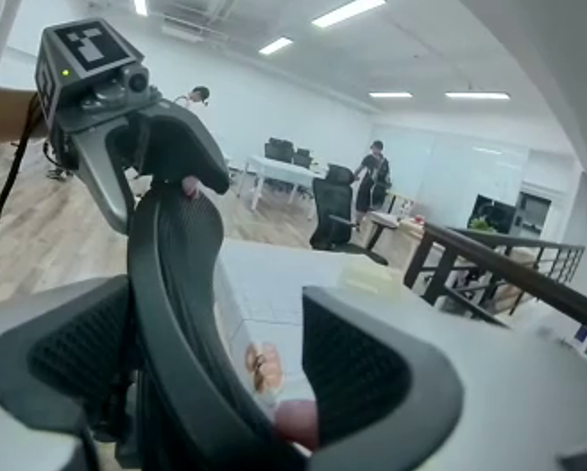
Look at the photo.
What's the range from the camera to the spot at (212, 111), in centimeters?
Maybe 465.1 cm.

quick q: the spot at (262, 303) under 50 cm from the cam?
No.

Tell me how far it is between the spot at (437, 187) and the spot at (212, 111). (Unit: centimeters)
The distance is about 479.3 cm.

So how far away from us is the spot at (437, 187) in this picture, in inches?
Depth: 217.5 in.

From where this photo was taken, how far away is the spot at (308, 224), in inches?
The camera is 172.1 in from the spot at (308, 224).

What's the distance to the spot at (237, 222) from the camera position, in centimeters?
It's roughly 340.7 cm from the lens.

